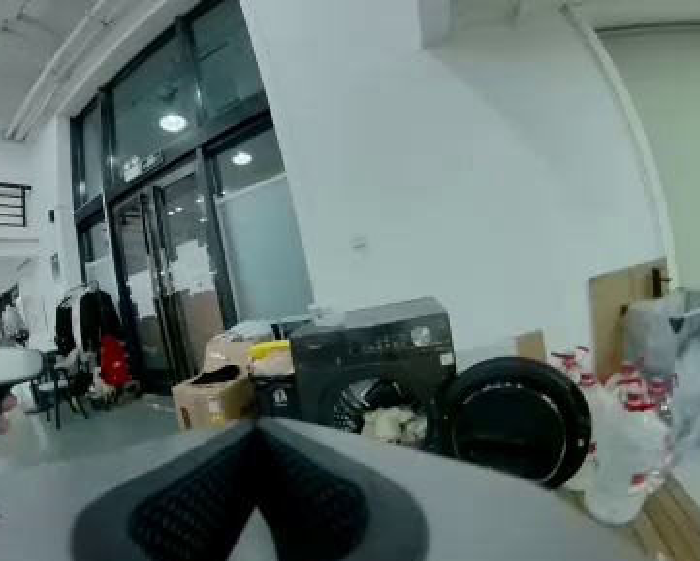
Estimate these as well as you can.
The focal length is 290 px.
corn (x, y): no corn in view
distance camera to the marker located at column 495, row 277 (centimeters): marker not found
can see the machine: yes
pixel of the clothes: column 402, row 418
